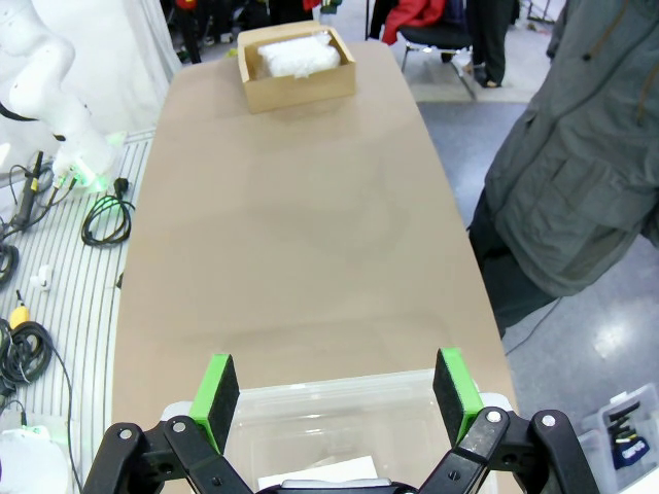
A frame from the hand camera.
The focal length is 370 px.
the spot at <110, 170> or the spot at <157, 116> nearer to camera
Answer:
the spot at <110, 170>
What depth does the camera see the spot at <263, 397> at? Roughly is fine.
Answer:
39 centimetres
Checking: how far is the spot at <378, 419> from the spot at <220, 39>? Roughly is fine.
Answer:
304 centimetres
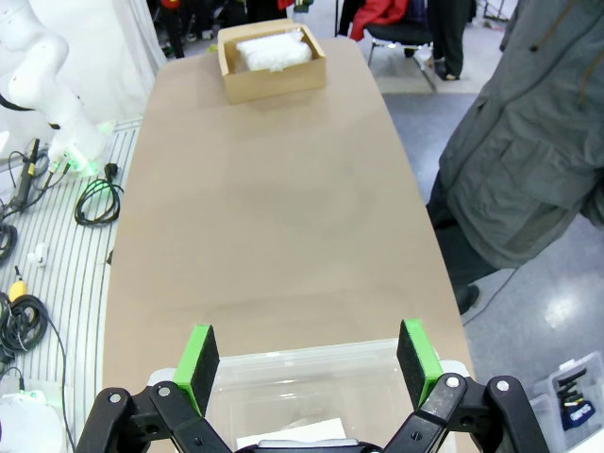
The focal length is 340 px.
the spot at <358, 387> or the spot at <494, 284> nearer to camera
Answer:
the spot at <358, 387>
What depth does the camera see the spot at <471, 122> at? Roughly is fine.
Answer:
64 centimetres
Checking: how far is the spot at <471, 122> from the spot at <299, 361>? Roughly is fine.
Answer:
58 centimetres
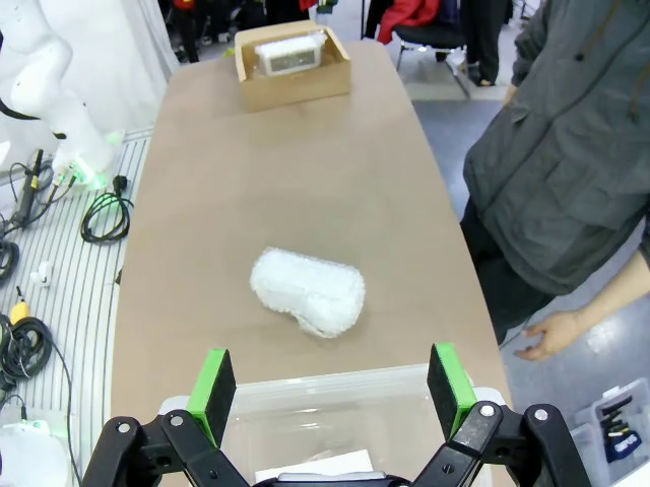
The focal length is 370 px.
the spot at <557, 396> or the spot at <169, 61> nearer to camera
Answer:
the spot at <557, 396>
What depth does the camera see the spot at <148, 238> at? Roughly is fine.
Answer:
63 centimetres
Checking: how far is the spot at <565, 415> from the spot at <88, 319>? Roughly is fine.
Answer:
171 centimetres
